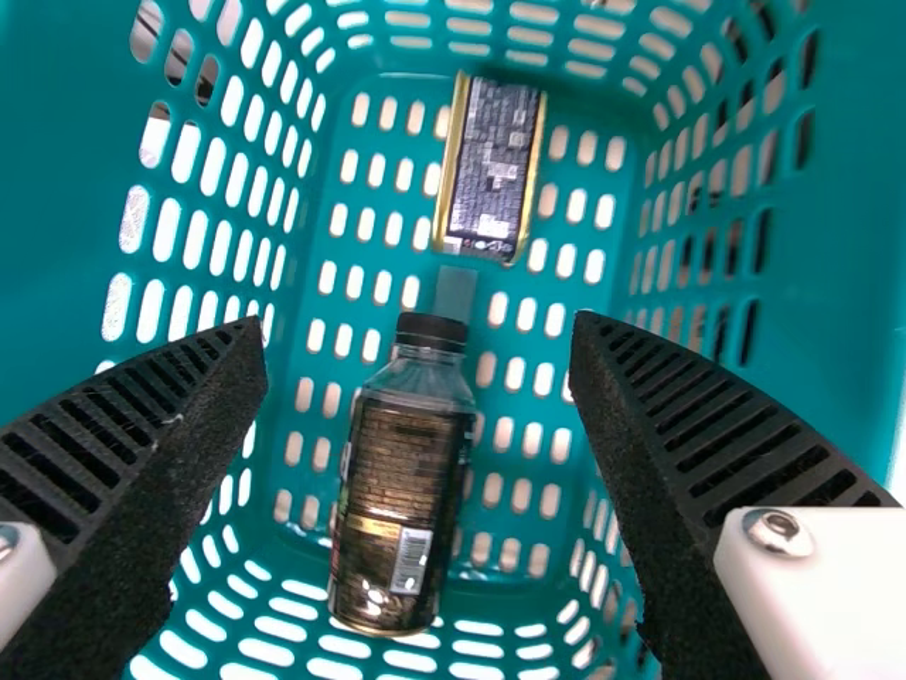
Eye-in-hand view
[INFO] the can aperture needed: 5.1 centimeters
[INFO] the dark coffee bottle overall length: 16.7 centimeters
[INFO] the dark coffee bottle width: 6.5 centimeters
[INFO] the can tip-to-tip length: 9.4 centimeters
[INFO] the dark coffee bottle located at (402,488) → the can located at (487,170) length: 17.2 centimeters
